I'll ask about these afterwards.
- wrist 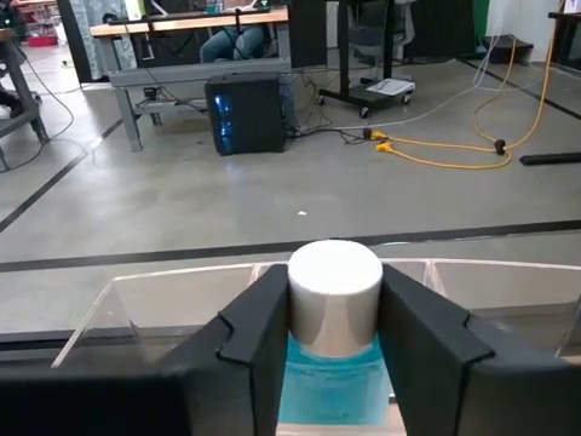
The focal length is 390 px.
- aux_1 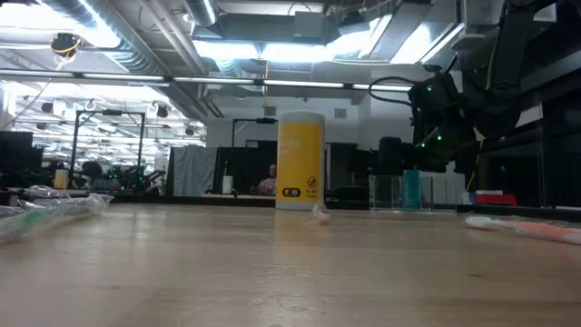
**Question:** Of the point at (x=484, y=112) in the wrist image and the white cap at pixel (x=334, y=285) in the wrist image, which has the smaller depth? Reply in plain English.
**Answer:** Going with the white cap at pixel (x=334, y=285) in the wrist image.

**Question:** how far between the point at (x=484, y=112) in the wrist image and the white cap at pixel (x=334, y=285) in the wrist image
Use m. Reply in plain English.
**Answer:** My estimate is 3.38 metres.

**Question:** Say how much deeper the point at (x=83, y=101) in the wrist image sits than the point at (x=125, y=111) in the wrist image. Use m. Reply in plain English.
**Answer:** 1.38 metres.

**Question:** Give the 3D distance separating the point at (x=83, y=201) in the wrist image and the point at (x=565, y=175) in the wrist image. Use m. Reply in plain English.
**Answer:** That's roughly 2.69 metres.

